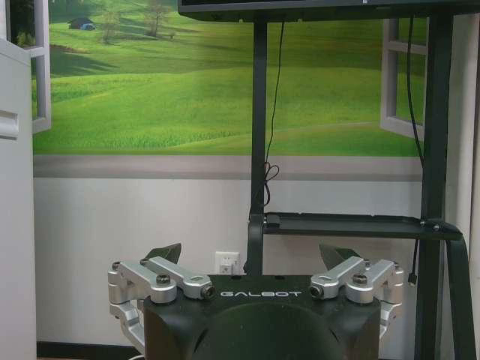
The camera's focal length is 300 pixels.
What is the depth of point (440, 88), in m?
0.83
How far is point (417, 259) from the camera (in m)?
0.95
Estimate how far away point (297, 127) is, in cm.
100.4
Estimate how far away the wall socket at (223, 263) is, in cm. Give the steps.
True span ≈ 8.8 cm
Opposite edges: (215, 263), (240, 263)
Span in pixels = 240 - 215 = 25 px
Distance from the camera = focal length * true span / span in pixels = 300 * 8.8 / 25 = 105.6 cm
